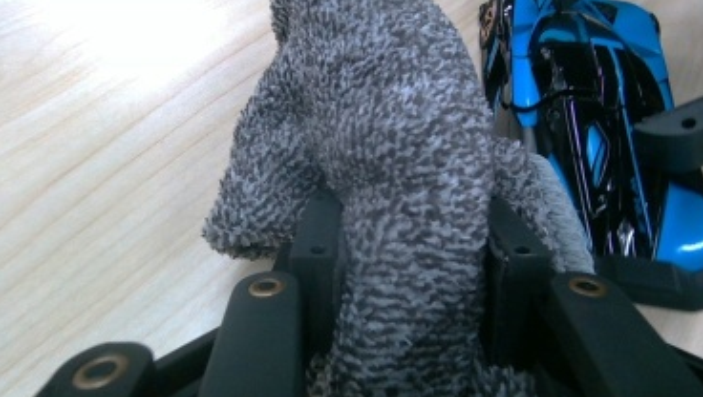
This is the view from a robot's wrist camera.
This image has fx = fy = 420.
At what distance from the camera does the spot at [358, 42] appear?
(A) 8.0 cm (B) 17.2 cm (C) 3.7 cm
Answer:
A
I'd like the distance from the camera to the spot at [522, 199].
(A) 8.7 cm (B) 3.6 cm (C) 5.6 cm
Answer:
A
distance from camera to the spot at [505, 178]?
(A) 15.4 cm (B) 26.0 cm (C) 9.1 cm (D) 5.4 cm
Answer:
C
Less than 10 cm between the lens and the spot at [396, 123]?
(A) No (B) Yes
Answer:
B
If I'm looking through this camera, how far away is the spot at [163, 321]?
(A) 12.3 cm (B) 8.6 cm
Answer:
A
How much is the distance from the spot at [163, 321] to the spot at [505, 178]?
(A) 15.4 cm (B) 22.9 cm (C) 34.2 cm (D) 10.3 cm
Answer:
D
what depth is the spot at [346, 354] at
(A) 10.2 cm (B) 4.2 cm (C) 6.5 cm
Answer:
C
